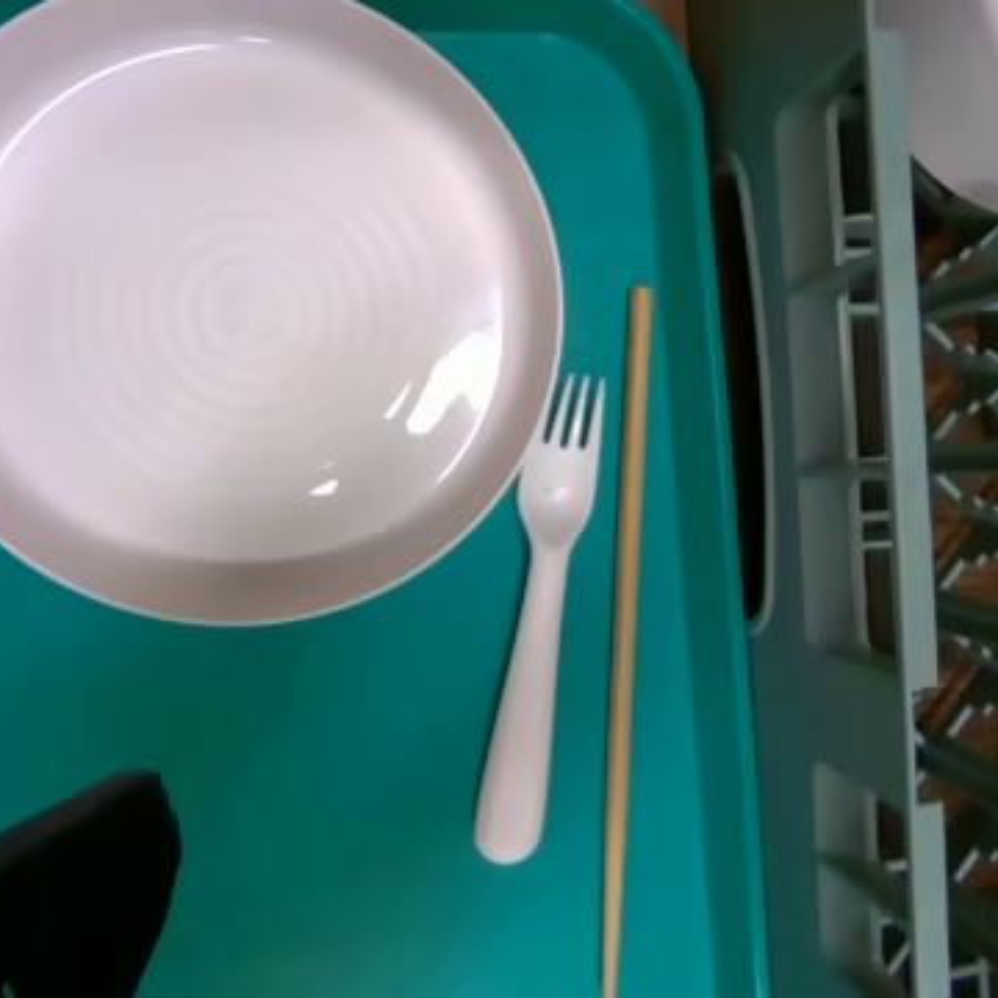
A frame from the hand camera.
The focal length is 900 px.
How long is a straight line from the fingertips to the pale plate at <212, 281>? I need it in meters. 0.233 meters
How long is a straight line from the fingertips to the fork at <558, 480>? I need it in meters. 0.201 meters
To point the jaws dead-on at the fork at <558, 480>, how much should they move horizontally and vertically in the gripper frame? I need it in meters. 0.015 meters to the left, then 0.050 meters down
